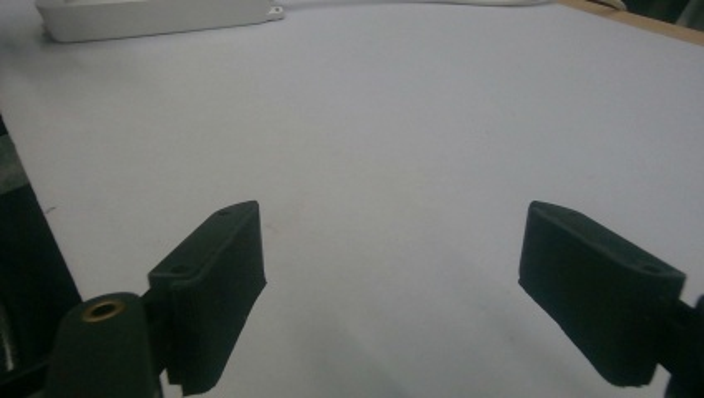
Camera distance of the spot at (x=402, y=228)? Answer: around 19.1 centimetres
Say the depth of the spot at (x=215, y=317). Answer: around 7.1 centimetres
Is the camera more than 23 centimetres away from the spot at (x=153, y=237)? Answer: no
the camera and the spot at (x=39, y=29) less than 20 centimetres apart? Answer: no
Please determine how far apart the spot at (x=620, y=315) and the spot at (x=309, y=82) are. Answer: around 26.2 centimetres
